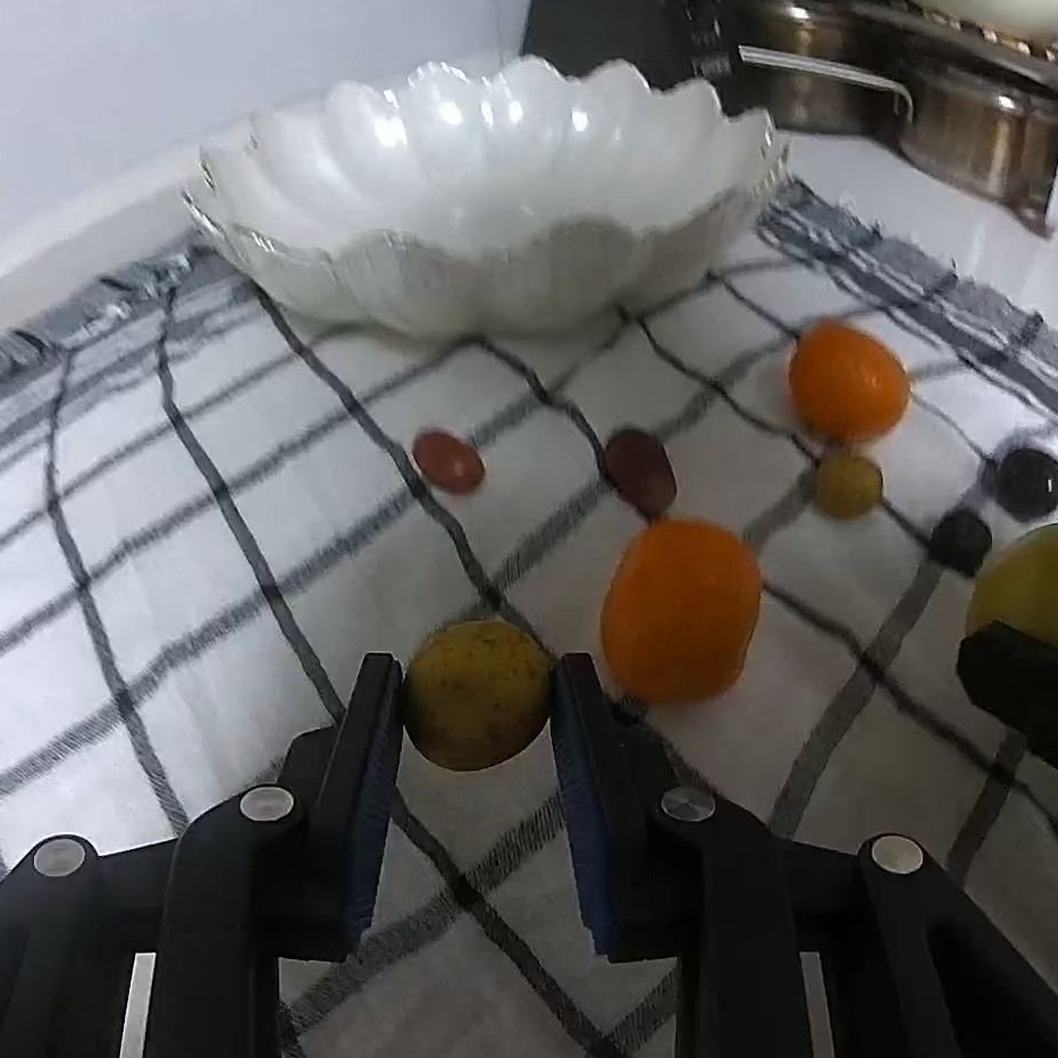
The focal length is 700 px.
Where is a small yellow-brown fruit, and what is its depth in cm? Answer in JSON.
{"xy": [479, 691], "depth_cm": 10.8}
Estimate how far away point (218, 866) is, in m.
0.061
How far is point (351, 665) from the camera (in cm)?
18.4
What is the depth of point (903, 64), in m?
0.373
